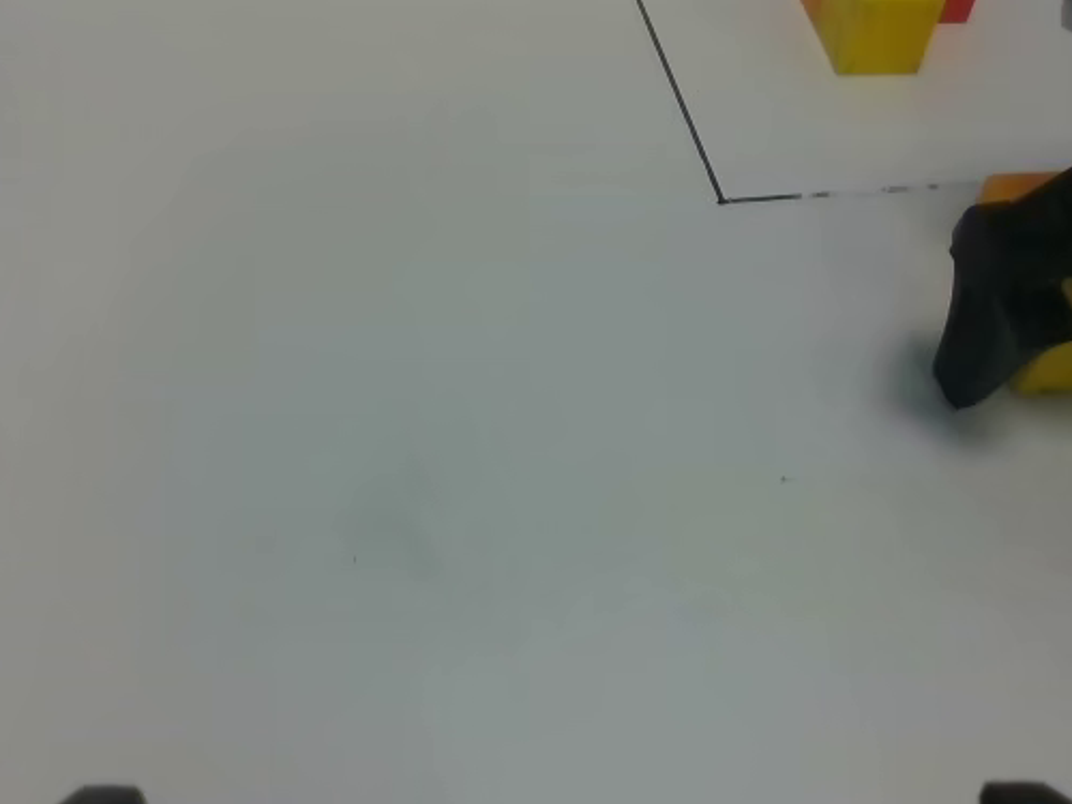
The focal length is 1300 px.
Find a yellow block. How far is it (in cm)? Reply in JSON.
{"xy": [875, 28], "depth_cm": 58.7}
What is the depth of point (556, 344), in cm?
48.3
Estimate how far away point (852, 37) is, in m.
0.59
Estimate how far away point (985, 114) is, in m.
0.59
